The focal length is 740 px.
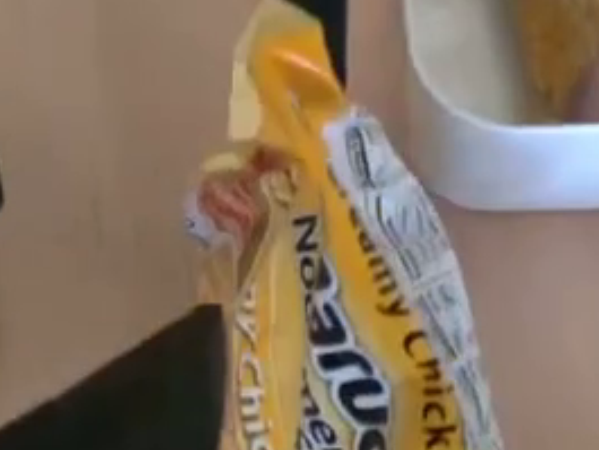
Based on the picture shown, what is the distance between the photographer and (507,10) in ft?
0.839

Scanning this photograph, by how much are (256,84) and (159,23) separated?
152 mm

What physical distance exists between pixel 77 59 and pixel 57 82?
11 millimetres

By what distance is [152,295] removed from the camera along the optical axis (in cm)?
23.4

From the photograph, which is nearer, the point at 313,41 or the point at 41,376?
the point at 313,41

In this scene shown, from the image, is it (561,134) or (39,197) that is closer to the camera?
(561,134)

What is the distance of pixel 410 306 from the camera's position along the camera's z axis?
11.9 cm

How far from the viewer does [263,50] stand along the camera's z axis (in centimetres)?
12.4

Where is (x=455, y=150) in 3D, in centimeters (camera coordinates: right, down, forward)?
(3.9, -1.9, 18.3)

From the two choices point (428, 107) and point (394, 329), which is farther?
point (428, 107)

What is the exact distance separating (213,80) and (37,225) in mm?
76

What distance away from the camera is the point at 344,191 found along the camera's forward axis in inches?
4.80

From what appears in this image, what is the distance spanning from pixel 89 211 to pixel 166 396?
17.5 centimetres

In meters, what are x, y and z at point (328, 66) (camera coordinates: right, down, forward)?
(0.005, -0.027, 0.125)

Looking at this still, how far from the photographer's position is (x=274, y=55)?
0.124 m

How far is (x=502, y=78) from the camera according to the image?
0.248 metres

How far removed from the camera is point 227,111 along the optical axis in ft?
0.825

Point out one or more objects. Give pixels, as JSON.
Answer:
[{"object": "packet", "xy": [342, 335]}]
